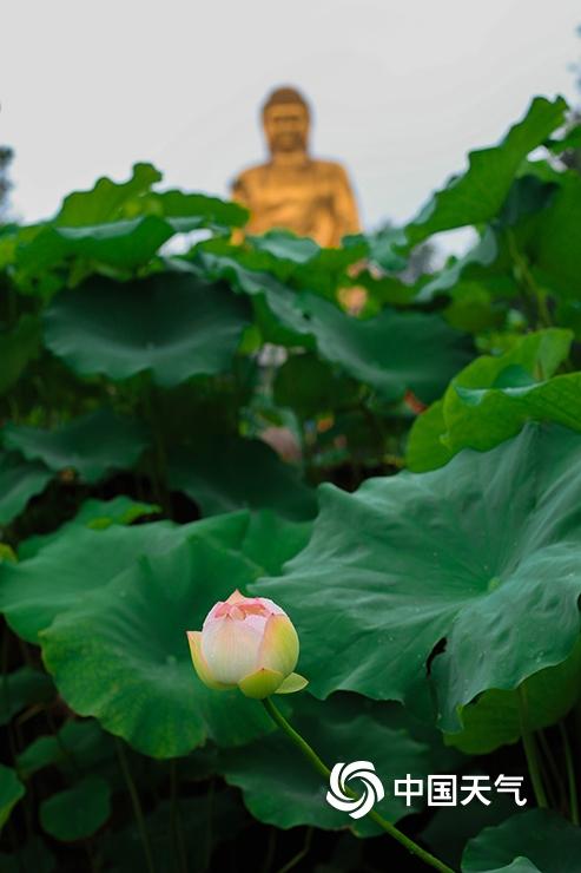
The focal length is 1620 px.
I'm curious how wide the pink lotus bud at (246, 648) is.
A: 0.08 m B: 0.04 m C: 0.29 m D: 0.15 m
A: 0.08 m

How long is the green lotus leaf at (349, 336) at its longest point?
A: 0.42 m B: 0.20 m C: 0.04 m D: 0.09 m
A: 0.42 m

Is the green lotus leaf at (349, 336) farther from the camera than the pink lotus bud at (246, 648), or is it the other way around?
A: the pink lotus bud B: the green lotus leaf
B: the green lotus leaf

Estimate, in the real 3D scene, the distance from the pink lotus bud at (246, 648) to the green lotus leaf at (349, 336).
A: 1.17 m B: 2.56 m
A: 1.17 m

